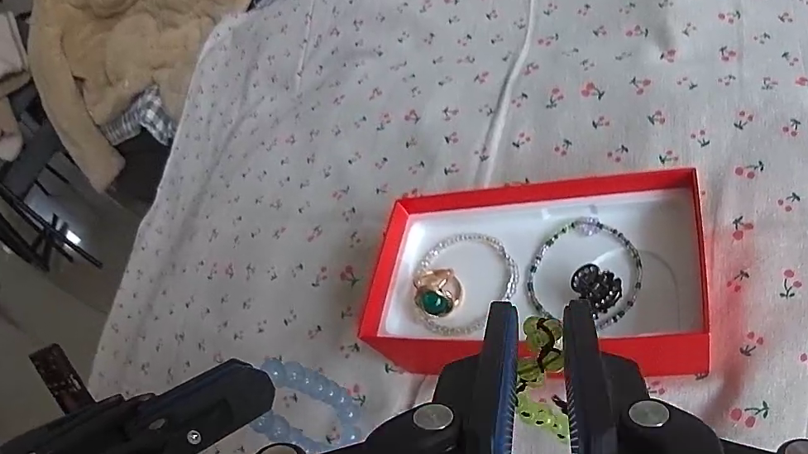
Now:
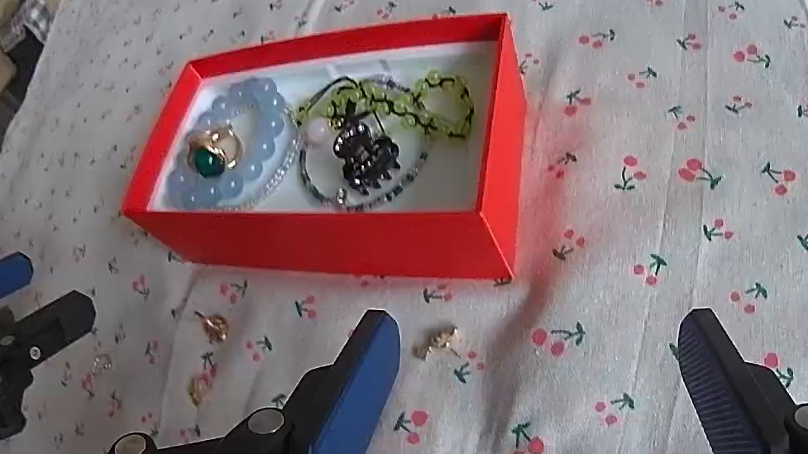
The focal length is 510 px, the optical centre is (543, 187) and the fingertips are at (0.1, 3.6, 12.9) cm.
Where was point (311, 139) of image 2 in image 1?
[533, 276]
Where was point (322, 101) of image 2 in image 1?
[540, 243]
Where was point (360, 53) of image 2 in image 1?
[568, 199]
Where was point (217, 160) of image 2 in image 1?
[444, 301]
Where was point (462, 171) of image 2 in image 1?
[676, 299]
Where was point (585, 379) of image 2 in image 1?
[771, 442]
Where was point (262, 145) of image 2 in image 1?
[491, 282]
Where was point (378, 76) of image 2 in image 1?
[586, 218]
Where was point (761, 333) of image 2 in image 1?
out of view
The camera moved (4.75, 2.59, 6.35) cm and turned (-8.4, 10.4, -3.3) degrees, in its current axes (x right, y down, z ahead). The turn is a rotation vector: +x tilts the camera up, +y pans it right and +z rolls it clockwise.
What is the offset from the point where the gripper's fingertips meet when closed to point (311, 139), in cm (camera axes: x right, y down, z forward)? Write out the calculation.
In image 1: (533, 276)
Lens distortion: too large to triangulate
Estimated depth ~ 20.1 cm
Right of the camera ~ -9.9 cm
Down from the camera ~ -2.1 cm
From the fingertips = (right, down, depth) - fingertips = (-9.9, -2.1, 20.1) - (0.1, 3.6, 12.9) = (-10.0, -5.7, 7.2) cm
Between the fingers? no
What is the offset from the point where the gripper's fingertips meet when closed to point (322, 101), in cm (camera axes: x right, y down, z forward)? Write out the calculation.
In image 1: (540, 243)
Lens distortion: too large to triangulate
Estimated depth ~ 21.5 cm
Right of the camera ~ -10.1 cm
Down from the camera ~ -3.9 cm
From the fingertips = (right, down, depth) - fingertips = (-10.1, -3.9, 21.5) - (0.1, 3.6, 12.9) = (-10.2, -7.5, 8.6) cm
Between the fingers? no
